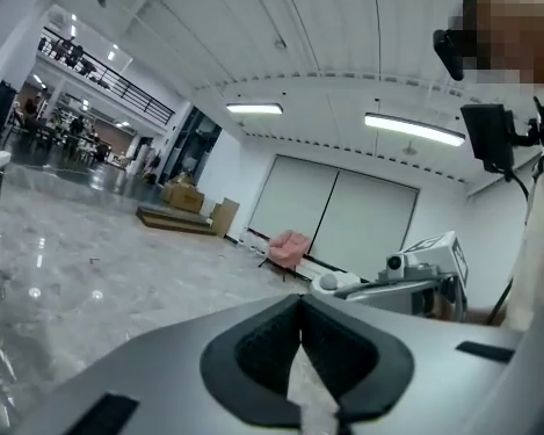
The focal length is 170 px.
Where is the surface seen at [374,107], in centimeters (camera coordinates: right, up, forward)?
(133.1, 149.1, 186.0)

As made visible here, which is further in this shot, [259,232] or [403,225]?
[259,232]

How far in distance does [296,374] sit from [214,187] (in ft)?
16.226

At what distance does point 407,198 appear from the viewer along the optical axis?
2.921m

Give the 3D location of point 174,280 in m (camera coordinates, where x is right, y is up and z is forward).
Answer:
(-1.104, -0.701, 1.834)

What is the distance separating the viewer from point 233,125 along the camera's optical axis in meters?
4.247

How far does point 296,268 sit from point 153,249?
260.4 cm

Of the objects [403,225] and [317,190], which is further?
[317,190]

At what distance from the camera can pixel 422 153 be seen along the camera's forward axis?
7.316 feet

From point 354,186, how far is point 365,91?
2135mm

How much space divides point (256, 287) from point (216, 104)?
3773 millimetres

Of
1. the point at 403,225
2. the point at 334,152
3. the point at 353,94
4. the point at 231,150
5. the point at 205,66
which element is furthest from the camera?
the point at 231,150

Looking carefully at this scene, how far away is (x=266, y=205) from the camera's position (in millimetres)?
4400

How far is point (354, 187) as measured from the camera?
3.487 m

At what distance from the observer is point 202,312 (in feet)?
4.923

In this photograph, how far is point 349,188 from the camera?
11.578ft

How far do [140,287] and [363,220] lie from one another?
3682 mm

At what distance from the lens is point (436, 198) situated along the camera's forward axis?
2505mm

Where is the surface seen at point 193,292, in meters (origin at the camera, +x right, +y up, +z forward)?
(-0.853, -0.801, 1.757)

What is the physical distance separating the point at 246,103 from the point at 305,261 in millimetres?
3237

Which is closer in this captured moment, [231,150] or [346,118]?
[346,118]

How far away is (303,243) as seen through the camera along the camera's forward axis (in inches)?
140.51

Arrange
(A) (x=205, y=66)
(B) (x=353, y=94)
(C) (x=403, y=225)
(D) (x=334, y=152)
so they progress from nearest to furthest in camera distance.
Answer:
(B) (x=353, y=94)
(A) (x=205, y=66)
(C) (x=403, y=225)
(D) (x=334, y=152)
